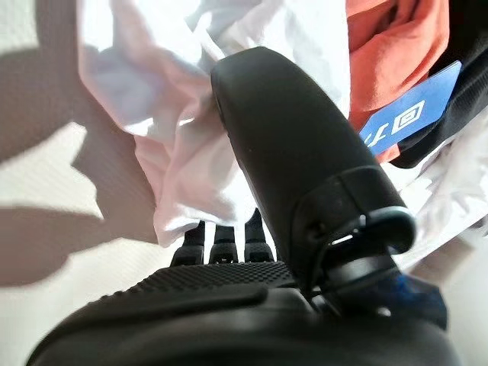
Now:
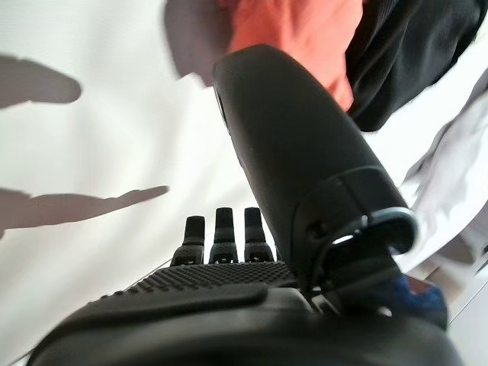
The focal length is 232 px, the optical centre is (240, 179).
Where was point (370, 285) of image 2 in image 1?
on the gripper
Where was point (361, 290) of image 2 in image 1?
on the gripper
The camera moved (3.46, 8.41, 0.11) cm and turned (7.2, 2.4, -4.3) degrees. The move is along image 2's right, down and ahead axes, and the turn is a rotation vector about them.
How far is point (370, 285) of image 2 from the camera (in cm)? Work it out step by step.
Same point in image 1: it moves with the camera, so can't triangulate
Depth ≈ 5.1 cm
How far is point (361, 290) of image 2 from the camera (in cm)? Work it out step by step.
Same point in image 1: it moves with the camera, so can't triangulate
Depth ≈ 5.1 cm
